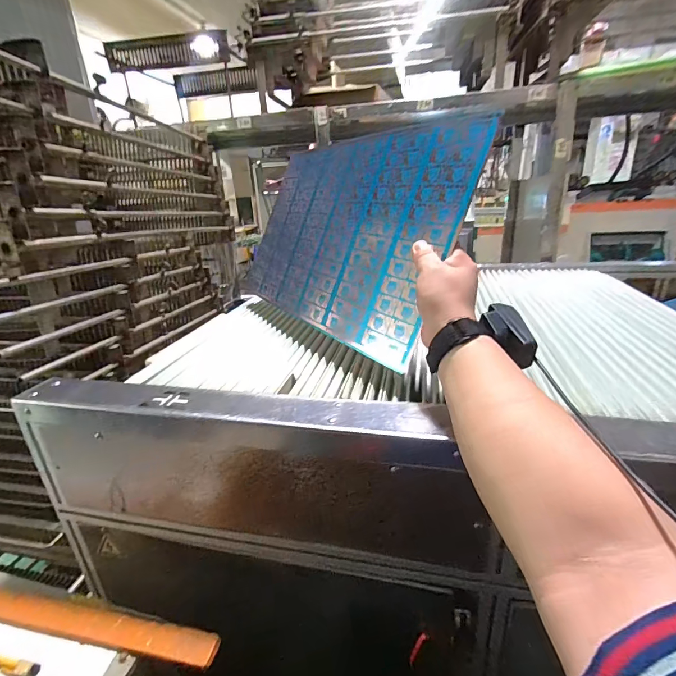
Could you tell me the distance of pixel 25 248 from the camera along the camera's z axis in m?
0.571

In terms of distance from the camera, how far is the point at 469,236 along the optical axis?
8.855 feet

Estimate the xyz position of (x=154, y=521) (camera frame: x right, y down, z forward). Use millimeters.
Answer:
(-249, 249, 518)

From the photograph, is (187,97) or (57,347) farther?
(187,97)

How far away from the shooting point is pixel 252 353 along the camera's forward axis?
2.001ft

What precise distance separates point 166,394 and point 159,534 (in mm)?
207

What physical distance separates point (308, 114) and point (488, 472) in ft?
4.142

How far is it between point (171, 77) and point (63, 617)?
6.239 ft

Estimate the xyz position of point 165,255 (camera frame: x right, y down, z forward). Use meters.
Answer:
(-0.401, -0.193, 0.893)

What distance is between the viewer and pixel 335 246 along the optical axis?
1.961ft

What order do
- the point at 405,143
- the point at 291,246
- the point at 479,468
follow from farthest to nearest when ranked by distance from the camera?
the point at 291,246, the point at 405,143, the point at 479,468

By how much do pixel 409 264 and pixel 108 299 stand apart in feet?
1.989

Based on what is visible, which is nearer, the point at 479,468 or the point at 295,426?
the point at 479,468

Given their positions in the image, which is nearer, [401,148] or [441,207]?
[441,207]

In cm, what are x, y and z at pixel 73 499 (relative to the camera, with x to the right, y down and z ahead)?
(-36.9, 22.6, 53.4)

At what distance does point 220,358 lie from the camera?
59.1 centimetres

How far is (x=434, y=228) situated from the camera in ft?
1.467

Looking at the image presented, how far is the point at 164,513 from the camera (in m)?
0.509

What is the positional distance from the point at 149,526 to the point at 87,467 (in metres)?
0.114

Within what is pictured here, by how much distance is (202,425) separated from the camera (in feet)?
1.412

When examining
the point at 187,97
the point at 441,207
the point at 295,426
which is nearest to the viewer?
the point at 295,426

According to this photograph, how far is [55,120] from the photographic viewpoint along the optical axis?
0.616m

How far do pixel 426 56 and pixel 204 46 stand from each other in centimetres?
106.7
